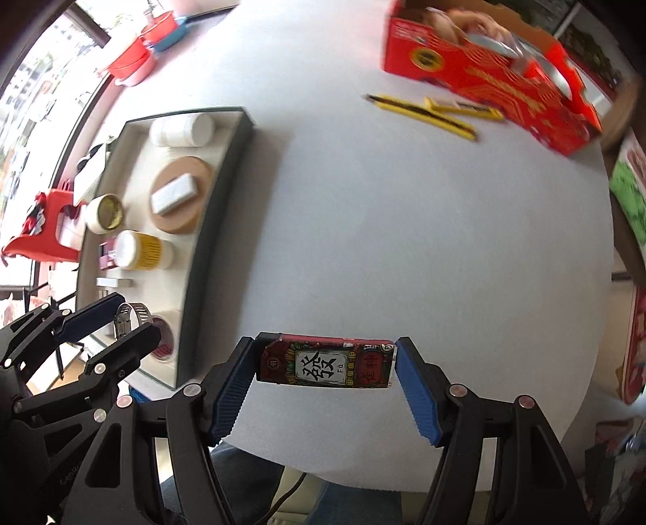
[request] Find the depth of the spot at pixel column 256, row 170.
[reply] 8.7 inches from the camera.
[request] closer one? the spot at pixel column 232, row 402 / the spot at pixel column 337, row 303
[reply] Going with the spot at pixel column 232, row 402.
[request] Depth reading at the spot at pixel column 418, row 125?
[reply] Roughly 8.3 inches.
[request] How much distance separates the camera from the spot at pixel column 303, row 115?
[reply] Looks like 8.6 inches.
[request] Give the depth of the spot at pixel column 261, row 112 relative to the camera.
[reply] Roughly 8.8 inches from the viewpoint.
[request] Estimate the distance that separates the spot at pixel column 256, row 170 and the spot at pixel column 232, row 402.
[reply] roughly 8.3 inches
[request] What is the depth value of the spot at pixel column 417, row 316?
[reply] Approximately 8.2 inches.
